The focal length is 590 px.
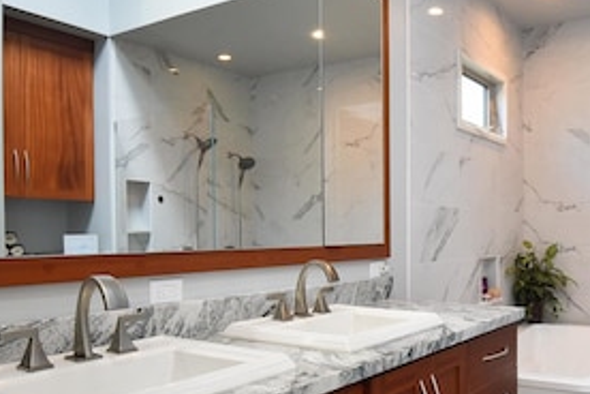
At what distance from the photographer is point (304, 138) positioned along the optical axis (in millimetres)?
2255

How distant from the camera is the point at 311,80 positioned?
2279 mm

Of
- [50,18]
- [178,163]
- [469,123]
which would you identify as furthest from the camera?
[469,123]

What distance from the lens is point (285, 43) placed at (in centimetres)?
220

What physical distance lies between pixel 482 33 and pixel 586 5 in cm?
78

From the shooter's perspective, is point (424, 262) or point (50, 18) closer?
point (50, 18)

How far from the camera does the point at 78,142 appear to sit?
5.23ft

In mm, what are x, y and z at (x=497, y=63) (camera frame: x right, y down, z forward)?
(1285, -835, 3646)

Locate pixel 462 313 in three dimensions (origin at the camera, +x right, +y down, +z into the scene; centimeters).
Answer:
(63, 44, 212)

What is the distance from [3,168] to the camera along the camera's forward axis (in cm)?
144

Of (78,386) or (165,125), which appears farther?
(165,125)

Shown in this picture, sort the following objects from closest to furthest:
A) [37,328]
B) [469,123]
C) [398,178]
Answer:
[37,328] → [398,178] → [469,123]

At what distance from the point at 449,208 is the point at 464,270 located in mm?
388

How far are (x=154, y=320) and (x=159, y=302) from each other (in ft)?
0.20

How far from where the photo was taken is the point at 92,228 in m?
1.60

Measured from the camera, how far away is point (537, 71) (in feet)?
13.1

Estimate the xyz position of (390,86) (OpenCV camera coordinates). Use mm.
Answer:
(430, -474, 2590)

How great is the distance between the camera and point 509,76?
12.6ft

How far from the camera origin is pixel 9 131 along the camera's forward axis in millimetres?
1460

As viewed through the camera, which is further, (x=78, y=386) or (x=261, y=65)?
(x=261, y=65)

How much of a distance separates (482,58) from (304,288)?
2134 mm

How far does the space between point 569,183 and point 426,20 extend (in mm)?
1695

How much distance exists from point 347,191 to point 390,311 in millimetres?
564
